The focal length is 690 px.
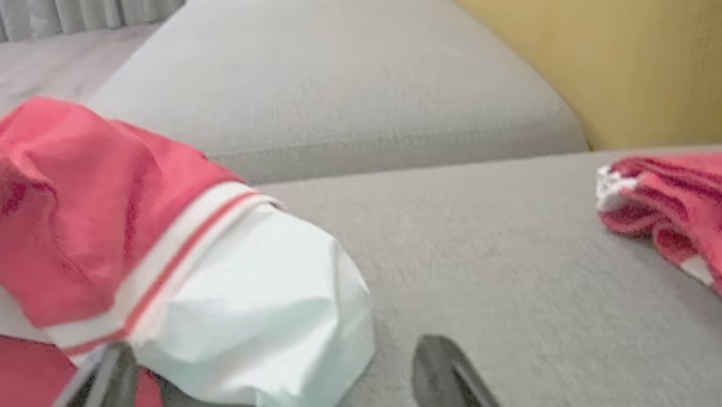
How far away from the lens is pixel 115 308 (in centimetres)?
21.0

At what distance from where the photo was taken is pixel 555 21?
85.0 cm

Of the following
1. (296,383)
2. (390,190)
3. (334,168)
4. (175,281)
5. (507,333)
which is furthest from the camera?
(334,168)

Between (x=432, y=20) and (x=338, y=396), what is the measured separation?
836mm

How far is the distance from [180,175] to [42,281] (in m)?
0.085

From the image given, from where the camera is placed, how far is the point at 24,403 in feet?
0.707

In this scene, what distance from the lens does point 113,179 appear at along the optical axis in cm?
24.6

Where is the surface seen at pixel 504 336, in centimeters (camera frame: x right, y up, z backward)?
(5.6, -5.2, -27.4)

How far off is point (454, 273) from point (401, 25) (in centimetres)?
69.2

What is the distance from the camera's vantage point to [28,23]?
3.556 meters

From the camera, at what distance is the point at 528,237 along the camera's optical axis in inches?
13.89

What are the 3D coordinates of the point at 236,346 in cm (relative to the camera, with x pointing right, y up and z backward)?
(-4.1, -4.7, -22.1)

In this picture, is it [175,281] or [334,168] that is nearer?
[175,281]

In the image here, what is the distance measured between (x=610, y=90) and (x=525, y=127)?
0.092 m

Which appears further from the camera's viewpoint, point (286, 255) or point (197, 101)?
point (197, 101)

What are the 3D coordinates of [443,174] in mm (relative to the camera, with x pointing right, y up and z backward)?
(51, 17, -457)

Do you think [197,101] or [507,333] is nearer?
[507,333]

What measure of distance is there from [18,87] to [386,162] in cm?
231.3

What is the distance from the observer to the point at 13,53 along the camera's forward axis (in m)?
3.228

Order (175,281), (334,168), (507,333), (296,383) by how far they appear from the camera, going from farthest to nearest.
(334,168) → (507,333) → (175,281) → (296,383)

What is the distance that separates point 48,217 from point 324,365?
0.098 metres

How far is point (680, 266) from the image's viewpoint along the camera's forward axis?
32.1 cm

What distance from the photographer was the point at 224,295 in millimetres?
229
